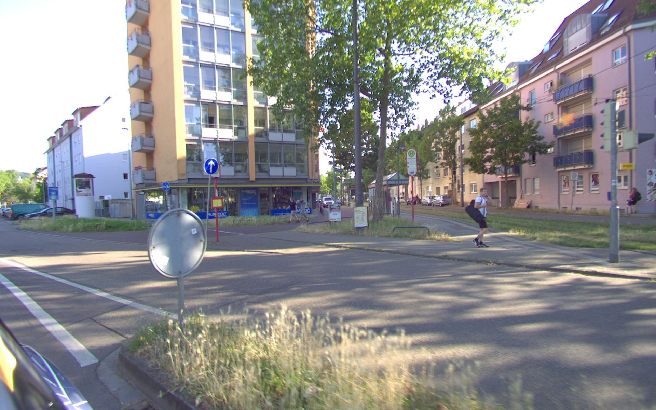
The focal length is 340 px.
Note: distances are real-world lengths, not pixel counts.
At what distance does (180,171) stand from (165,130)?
4872 millimetres

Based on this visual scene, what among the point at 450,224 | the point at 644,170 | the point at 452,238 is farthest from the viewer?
the point at 644,170

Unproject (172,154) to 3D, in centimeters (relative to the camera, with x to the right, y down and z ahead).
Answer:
(-1158, -369, 2622)

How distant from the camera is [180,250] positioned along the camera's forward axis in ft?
38.5

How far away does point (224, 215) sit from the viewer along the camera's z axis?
1056 inches

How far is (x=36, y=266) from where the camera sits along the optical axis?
8.49m

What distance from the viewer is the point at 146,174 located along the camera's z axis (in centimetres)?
2842

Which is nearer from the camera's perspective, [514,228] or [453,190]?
[514,228]

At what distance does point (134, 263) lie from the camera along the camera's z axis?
8.69m

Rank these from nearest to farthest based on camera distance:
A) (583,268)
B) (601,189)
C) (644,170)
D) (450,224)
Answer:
1. (583,268)
2. (450,224)
3. (644,170)
4. (601,189)

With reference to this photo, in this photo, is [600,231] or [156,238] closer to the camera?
[600,231]

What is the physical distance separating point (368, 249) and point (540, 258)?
4.34 meters

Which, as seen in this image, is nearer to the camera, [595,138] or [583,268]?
[583,268]

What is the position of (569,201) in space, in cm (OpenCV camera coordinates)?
(2044, -22, 2825)

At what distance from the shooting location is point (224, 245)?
1233cm

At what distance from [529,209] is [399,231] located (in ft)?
65.8

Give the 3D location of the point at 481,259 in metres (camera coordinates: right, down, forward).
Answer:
(3.71, 1.25, 7.94)

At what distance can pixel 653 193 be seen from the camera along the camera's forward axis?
863 inches

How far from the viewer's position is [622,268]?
6.53 metres

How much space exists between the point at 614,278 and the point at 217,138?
24321mm

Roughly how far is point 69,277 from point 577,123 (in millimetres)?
32490

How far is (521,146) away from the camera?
29997mm

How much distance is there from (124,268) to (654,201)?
29.5 meters
